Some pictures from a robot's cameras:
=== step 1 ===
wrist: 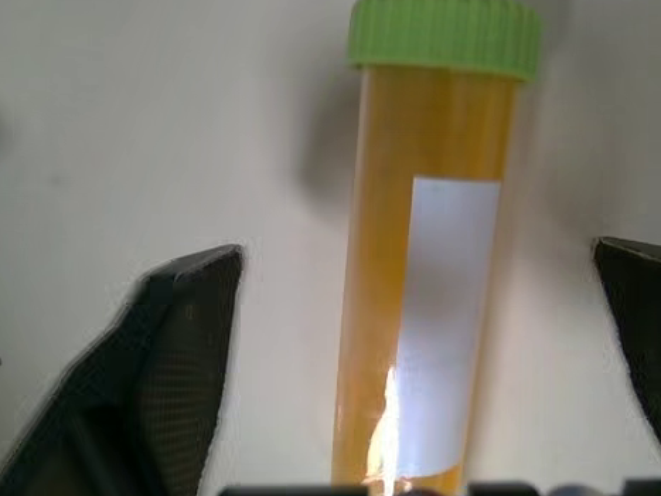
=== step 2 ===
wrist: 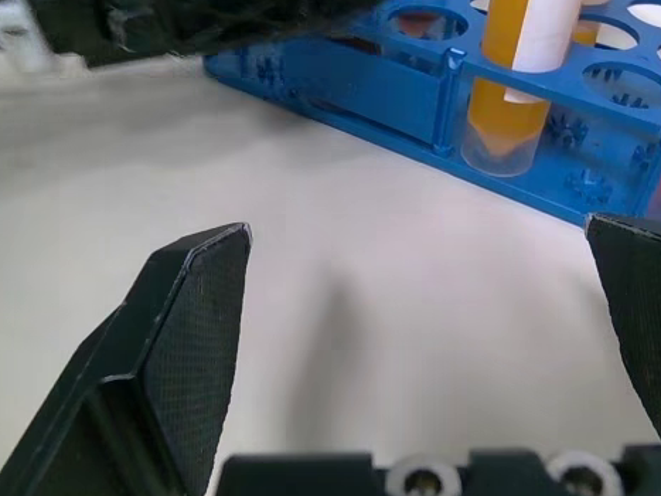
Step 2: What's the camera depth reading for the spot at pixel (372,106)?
Close to 200 millimetres.
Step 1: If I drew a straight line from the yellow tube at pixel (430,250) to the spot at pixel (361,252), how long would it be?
About 15 millimetres apart.
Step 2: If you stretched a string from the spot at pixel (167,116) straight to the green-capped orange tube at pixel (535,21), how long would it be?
It comes to 143 millimetres.
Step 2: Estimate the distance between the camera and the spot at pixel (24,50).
Somewhere near 158 millimetres.
